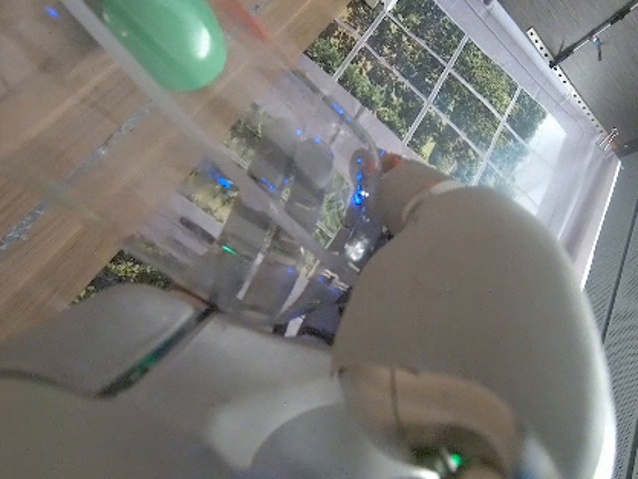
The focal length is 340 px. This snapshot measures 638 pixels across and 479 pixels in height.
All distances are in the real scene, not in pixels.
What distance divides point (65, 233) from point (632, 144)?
8.484 feet

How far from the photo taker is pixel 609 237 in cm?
157.7

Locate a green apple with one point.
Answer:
(162, 23)

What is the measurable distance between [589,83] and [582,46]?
20.1 centimetres

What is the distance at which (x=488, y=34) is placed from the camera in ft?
2.92

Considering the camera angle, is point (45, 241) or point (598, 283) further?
point (598, 283)

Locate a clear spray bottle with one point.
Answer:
[254,169]

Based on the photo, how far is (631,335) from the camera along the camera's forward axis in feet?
4.03

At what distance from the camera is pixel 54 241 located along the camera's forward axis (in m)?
0.38

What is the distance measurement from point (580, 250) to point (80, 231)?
1.04 m

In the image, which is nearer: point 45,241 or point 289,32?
point 45,241

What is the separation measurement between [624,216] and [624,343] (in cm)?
70.3

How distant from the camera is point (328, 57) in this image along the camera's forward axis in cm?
76.0

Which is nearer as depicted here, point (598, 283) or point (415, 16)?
point (415, 16)

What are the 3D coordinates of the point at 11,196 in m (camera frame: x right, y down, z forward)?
(-0.220, -0.028, 0.287)

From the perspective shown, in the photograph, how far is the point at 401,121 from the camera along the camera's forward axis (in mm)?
772

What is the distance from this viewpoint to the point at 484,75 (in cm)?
87.5

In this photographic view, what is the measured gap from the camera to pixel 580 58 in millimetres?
1688

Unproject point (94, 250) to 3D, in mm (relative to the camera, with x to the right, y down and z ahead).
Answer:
(-283, 14, 487)
